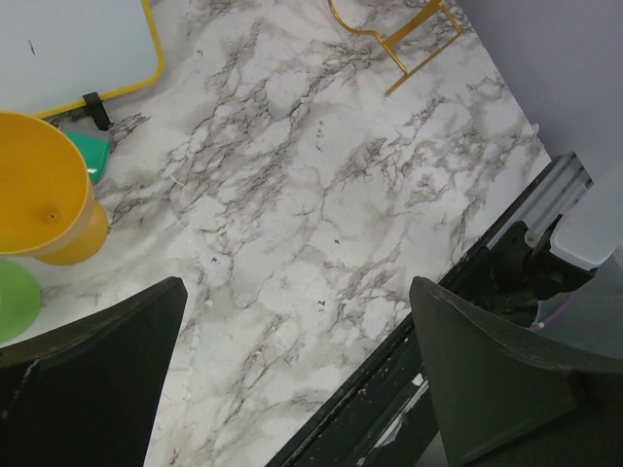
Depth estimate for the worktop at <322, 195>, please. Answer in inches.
About 19.1 inches
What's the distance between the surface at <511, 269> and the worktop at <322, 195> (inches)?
About 11.4 inches
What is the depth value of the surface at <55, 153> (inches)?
About 10.0 inches
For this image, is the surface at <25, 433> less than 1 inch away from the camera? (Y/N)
N
